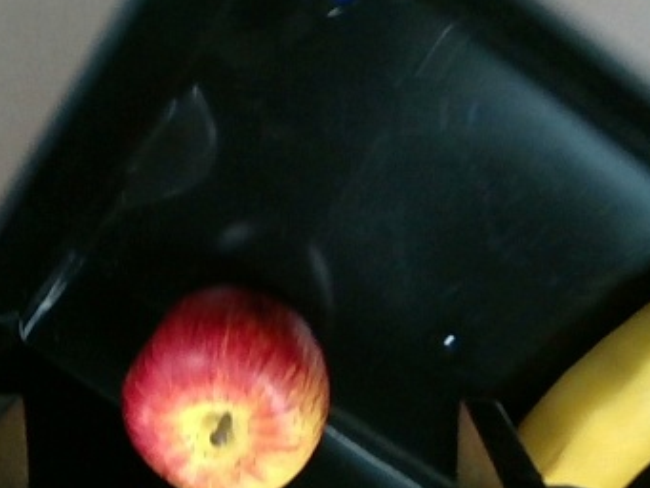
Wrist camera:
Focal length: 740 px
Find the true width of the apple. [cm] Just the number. 6.8
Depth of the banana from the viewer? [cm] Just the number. 26.2
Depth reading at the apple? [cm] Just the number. 24.4
